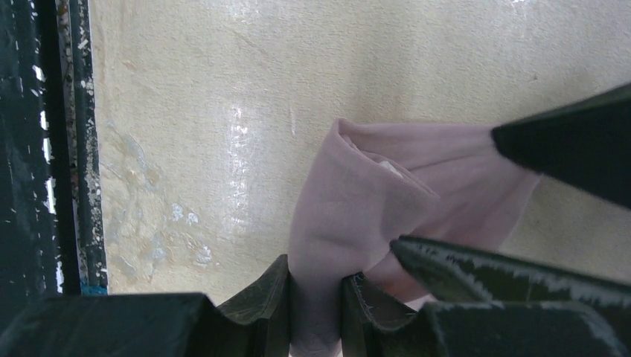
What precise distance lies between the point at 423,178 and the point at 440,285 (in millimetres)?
53

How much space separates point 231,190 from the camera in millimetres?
150

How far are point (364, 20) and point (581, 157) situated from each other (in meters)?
0.092

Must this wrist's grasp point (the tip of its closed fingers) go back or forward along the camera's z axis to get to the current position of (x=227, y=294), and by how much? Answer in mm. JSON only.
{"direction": "forward", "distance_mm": 20}

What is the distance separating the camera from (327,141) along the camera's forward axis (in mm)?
128

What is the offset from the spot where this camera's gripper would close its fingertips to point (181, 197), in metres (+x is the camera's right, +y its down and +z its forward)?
(-0.064, -0.029, 0.007)

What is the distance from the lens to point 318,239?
11.2 cm

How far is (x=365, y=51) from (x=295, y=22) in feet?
0.099

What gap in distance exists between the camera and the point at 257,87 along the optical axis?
137 millimetres

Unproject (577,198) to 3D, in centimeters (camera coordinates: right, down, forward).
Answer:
(11.0, 0.7, 13.8)

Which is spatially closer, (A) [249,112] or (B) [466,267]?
(B) [466,267]

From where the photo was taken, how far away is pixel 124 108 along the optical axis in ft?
0.473

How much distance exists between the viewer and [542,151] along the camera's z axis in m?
0.117

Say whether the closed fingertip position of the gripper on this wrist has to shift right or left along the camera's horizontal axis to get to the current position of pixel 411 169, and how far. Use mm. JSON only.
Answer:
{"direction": "right", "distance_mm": 39}

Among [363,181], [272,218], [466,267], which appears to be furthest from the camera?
[272,218]

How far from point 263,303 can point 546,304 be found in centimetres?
6.7

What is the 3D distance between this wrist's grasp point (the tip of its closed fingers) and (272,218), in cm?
2.9

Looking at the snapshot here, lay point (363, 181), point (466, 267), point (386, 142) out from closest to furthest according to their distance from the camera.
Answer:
point (466, 267), point (363, 181), point (386, 142)

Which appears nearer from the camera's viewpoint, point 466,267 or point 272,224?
point 466,267

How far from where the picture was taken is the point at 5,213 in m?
0.159

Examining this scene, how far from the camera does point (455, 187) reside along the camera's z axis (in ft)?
0.436

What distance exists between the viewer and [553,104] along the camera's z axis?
12.8 cm

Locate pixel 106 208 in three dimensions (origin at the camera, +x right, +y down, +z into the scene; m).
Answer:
(-0.106, 0.013, 0.158)

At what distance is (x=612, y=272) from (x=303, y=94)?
0.528 ft

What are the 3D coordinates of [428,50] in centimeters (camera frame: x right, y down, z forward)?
(4.3, -5.2, 12.7)

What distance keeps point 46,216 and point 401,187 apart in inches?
6.78
